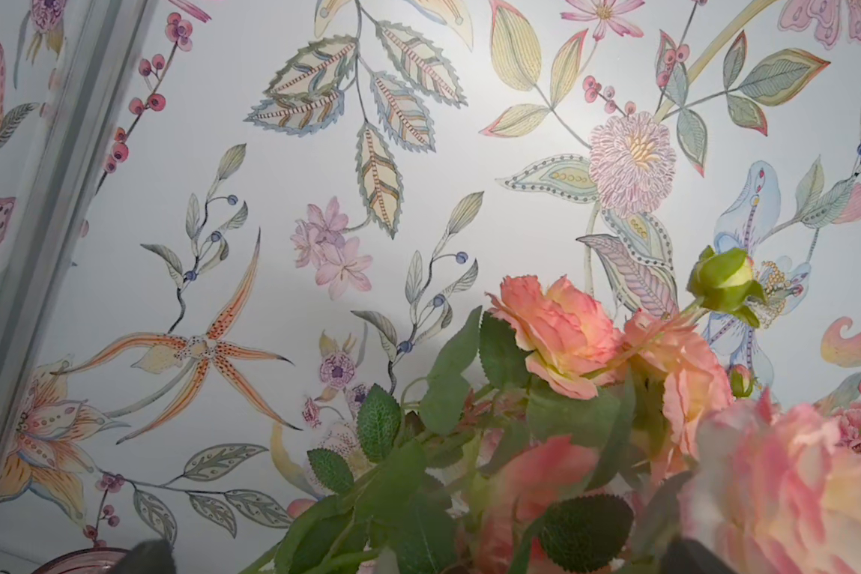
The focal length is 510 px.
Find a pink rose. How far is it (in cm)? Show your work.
Pixel: (564, 328)
Edge pixels: (501, 285), (603, 367)
Span in pixels = √((603 - 501)² + (367 - 285)²) = 131 px
Physical span ≈ 5.8 cm
Depth = focal length · physical span / span in pixels = 510 · 5.8 / 131 = 22.6 cm
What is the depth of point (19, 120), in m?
0.384
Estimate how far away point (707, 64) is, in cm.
49.3
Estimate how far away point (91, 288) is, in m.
0.490
